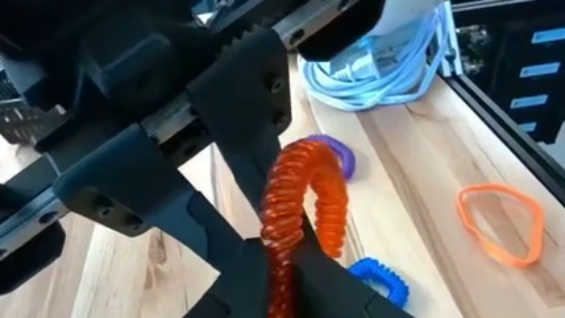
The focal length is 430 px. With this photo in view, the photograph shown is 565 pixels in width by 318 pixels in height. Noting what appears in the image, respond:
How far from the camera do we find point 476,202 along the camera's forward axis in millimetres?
297

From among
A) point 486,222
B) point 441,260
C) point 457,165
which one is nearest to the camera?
point 441,260

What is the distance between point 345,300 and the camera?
73 millimetres

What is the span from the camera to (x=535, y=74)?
56.5 centimetres

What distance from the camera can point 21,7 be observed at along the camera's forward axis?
10.0 centimetres

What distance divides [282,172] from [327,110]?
12.02 inches

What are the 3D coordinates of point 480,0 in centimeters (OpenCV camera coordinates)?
(22.6, -18.1, 53.2)

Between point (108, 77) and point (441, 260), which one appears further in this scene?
point (441, 260)

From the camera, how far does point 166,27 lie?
0.402 ft

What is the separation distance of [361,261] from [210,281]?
0.092 m

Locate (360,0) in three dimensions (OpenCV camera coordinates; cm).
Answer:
(2.7, -5.6, 16.1)

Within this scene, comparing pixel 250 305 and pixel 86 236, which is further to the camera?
pixel 86 236

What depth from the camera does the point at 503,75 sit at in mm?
562

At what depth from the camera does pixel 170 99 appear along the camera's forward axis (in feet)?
0.438

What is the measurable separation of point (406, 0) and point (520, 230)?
18.1cm

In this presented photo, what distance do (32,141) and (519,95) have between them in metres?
0.574

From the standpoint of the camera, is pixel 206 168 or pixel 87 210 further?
pixel 206 168

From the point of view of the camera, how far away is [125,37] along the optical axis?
11.6 cm

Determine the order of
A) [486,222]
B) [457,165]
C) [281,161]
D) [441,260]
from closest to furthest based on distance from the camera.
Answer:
[281,161], [441,260], [486,222], [457,165]

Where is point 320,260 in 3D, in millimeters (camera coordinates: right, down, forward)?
(8, 22, 92)

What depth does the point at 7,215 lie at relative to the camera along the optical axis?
0.414 feet

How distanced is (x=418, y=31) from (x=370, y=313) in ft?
1.218

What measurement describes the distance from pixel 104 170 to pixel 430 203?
0.791 feet
